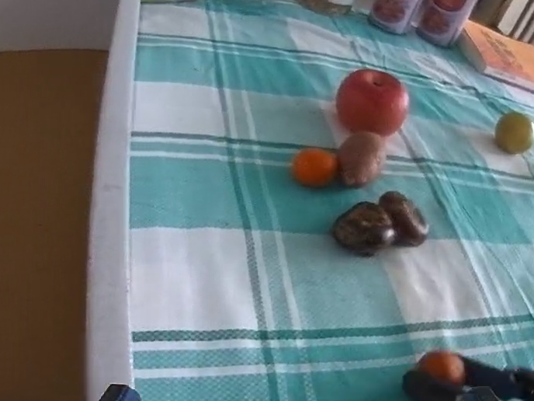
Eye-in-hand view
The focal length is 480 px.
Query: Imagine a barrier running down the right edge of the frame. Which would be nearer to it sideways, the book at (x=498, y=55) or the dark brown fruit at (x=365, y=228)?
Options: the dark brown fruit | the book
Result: the book
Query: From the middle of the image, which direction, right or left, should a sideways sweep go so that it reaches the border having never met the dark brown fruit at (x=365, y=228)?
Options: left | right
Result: left
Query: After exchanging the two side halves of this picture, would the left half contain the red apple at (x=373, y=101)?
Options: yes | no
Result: yes
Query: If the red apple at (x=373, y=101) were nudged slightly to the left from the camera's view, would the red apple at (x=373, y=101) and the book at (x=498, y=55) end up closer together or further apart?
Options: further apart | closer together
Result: further apart
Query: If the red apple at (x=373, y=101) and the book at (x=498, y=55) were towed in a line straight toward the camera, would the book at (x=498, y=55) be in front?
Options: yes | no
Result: no
